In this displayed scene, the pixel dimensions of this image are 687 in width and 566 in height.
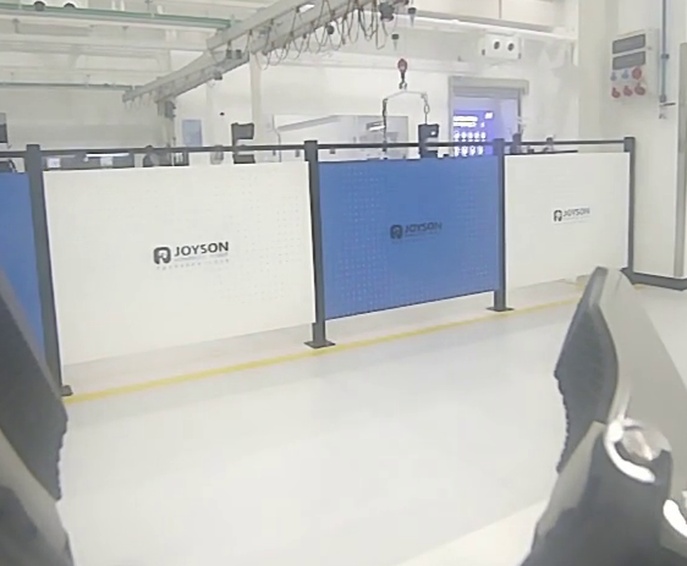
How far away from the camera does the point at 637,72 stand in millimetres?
4085

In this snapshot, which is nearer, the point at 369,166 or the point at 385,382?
the point at 385,382

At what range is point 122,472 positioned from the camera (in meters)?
2.14

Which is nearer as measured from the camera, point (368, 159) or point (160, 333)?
point (160, 333)

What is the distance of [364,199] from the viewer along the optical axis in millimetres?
3440

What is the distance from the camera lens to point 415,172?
3563mm

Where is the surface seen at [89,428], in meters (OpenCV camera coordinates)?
(-1.098, 0.633, 2.490)

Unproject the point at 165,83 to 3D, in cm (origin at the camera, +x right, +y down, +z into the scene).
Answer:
(-173.4, -194.6, 548.2)

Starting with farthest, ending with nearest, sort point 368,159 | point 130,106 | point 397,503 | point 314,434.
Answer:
point 130,106
point 368,159
point 314,434
point 397,503

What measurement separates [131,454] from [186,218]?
4.053 ft

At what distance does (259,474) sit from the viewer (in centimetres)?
210.7

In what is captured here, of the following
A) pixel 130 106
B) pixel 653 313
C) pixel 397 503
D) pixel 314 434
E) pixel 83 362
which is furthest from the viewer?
pixel 130 106

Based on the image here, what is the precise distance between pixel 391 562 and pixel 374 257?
2094 mm

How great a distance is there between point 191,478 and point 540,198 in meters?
3.00

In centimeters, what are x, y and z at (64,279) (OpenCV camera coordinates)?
(-135.2, -1.4, 273.6)

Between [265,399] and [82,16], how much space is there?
433.1cm

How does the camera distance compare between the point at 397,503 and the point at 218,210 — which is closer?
the point at 397,503

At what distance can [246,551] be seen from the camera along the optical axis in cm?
169.7

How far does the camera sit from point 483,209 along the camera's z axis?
3841 millimetres

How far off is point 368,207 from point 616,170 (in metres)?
2.06

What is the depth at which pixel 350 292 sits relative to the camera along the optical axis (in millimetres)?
3518

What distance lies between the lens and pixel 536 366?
10.118 feet

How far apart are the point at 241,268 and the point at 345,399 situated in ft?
3.09
